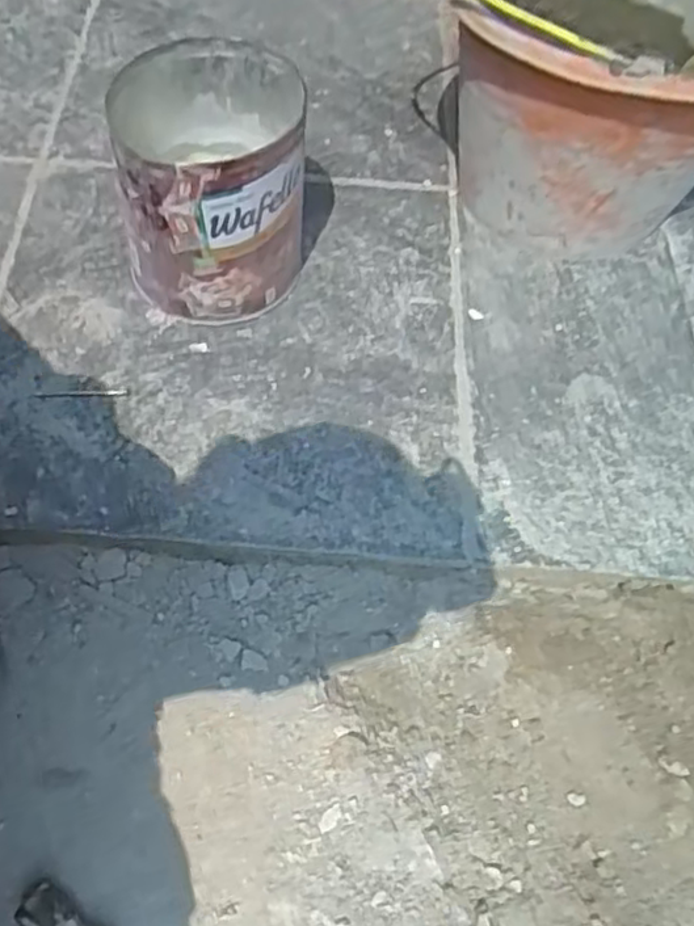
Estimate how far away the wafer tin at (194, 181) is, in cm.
64.3
